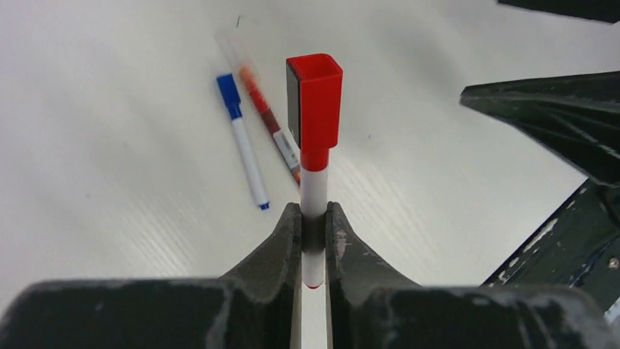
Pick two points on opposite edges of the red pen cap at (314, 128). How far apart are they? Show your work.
True size ~ 3.4 cm
Opposite edges: (314, 54), (314, 171)
Size in the image = 171 - 54 = 117 px
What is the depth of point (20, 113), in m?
0.246
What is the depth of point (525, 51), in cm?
34.2
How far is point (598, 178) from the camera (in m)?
0.173
